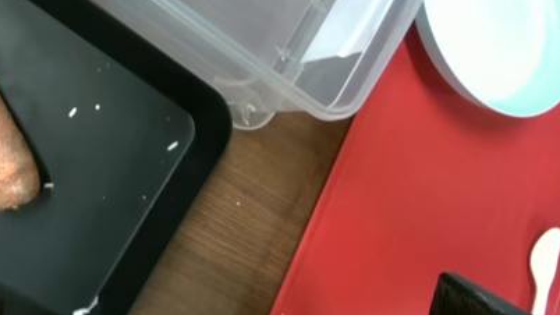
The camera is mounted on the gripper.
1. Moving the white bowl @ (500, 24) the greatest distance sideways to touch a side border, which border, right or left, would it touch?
Left
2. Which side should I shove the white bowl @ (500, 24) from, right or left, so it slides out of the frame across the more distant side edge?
Right
